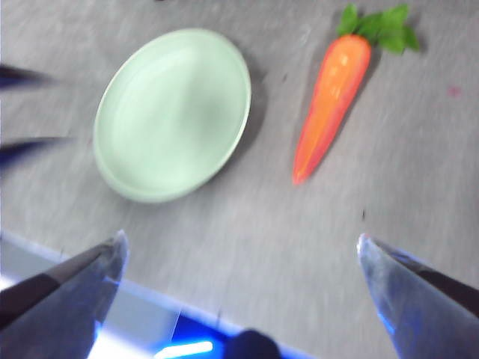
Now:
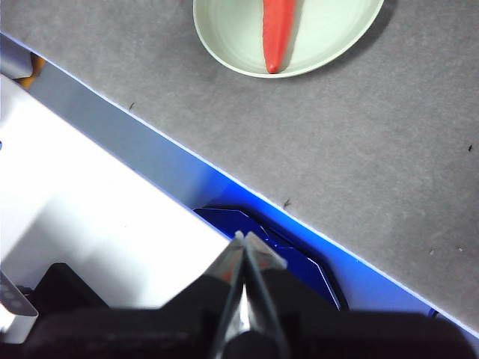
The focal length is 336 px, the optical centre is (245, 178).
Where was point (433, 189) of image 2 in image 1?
[344, 265]
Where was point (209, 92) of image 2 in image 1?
[127, 219]
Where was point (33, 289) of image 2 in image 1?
out of view
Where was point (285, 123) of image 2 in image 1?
[200, 232]
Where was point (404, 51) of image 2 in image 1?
[283, 140]
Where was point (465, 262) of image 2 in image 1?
hidden
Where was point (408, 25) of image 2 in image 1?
[280, 115]
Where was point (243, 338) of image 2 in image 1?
on the gripper
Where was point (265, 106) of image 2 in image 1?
[179, 220]
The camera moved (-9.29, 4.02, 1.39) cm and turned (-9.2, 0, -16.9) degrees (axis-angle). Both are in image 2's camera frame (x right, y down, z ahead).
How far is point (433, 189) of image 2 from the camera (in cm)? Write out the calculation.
In image 1: (344, 265)
Lens distortion: small
With the camera's turn undone = (344, 265) rotated by (9.2, 0, 16.9) degrees = (320, 234)
Shift in x = 320 - 433 = -113 px
Pixels from centre = 320 - 245 = 75 px
Depth = (focal length * move right - pixels from centre * move ahead) / shift = (336 * (-9.29) - 75 * 1.39) / (-113) = (-3121.44 - 104.25) / (-113) = -3225.69 / (-113) = 28.5 cm
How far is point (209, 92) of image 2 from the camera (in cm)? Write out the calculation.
In image 1: (127, 219)
Lens distortion: small
With the camera's turn undone = (127, 219) rotated by (9.2, 0, 16.9) degrees = (128, 130)
Shift in x = 128 - 209 = -81 px
Pixels from centre = 128 - 245 = -117 px
Depth = (focal length * move right - pixels from centre * move ahead) / shift = (336 * (-9.29) - (-117) * 1.39) / (-81) = (-3121.44 - (-162.63)) / (-81) = -2958.81 / (-81) = 36.5 cm
